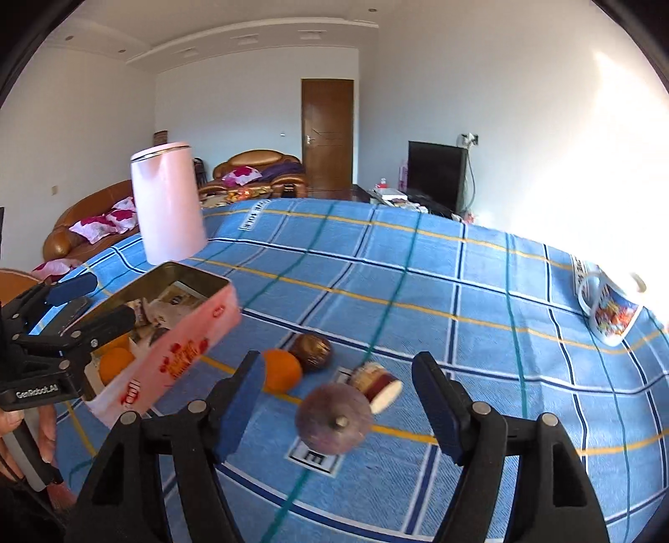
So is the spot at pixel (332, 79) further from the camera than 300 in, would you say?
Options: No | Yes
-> No
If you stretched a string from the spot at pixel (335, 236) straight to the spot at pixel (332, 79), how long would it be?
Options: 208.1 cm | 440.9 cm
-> 440.9 cm
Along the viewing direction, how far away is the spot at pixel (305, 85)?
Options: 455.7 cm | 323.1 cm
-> 323.1 cm
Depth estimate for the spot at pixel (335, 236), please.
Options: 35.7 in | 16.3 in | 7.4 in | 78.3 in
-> 16.3 in
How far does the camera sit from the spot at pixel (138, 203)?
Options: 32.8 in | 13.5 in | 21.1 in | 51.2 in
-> 13.5 in
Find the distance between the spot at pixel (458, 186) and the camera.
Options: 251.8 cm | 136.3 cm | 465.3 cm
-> 136.3 cm
